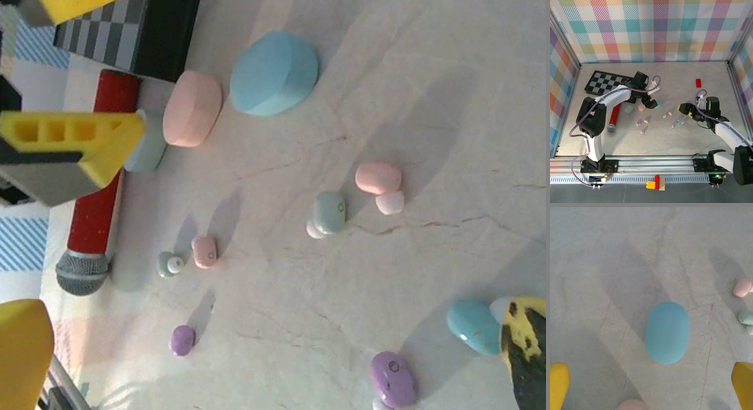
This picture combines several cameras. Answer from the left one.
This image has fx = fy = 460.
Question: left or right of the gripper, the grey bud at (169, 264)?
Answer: With respect to the fingers, the grey bud at (169, 264) is located on the left.

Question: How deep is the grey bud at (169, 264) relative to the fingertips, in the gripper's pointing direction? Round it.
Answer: Depth-wise, along the approach, the grey bud at (169, 264) lies in front of the fingers by 21 cm.

